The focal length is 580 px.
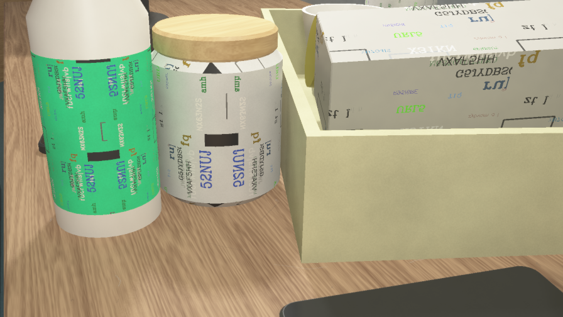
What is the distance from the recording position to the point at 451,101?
1.293 feet

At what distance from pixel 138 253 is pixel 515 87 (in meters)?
0.265

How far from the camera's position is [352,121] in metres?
0.397

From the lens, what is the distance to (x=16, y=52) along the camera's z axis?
0.742 metres

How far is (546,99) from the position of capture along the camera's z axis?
401 mm

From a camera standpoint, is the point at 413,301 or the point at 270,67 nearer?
the point at 413,301

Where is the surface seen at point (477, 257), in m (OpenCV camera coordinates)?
(0.111, 0.056, 0.331)

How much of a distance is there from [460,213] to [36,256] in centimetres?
23.4

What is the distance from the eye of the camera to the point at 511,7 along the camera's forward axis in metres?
0.416

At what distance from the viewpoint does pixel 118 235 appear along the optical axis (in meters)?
0.345

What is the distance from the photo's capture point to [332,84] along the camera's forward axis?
37.6 cm

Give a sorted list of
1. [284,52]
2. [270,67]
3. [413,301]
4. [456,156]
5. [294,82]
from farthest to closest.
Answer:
[284,52] → [294,82] → [270,67] → [456,156] → [413,301]

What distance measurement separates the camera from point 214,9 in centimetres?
106.9

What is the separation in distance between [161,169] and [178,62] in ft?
0.249

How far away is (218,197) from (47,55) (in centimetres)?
13.1

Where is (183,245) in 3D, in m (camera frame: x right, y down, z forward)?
(-0.056, 0.050, 0.336)

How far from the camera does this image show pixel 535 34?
0.388 meters

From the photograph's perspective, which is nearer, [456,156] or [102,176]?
[456,156]

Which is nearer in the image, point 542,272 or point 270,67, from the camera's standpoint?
point 542,272

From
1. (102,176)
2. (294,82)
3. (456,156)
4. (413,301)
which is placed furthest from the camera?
(294,82)

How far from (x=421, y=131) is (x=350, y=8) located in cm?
33.3

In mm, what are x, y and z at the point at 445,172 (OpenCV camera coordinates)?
(86, 7, 308)

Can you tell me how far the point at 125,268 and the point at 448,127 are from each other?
0.775 ft
